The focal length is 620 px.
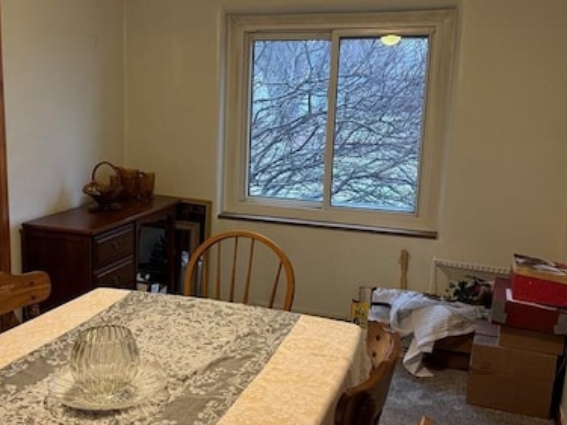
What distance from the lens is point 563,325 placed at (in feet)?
9.50

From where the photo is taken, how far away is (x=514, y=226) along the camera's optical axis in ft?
11.7

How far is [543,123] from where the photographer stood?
11.3ft

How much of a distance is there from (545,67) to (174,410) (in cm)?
284

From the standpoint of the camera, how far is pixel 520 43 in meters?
3.41

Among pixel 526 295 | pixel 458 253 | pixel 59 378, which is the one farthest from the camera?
pixel 458 253

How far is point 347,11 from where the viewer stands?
3718 mm

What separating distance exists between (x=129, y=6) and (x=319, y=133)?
1.48 m

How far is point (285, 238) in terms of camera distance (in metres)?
3.94

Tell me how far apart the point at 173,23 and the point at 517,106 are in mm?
2081

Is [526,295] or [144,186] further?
[144,186]

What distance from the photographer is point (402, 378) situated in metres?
3.25

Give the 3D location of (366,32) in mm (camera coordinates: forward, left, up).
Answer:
(3758, -486, 1075)

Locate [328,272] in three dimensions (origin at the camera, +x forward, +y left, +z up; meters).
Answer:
(3.90, -0.27, -0.38)

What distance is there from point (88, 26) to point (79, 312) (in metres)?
2.23

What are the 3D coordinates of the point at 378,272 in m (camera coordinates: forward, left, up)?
(3.83, -0.56, -0.36)

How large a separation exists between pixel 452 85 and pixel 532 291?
1.25 metres

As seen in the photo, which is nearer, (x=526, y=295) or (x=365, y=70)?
(x=526, y=295)

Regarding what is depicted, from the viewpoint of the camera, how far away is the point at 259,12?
3819mm

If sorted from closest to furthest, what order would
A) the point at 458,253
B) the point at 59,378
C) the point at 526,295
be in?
the point at 59,378, the point at 526,295, the point at 458,253

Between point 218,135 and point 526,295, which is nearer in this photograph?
point 526,295

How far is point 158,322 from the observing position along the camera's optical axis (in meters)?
1.88

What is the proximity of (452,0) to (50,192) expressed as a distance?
2461mm
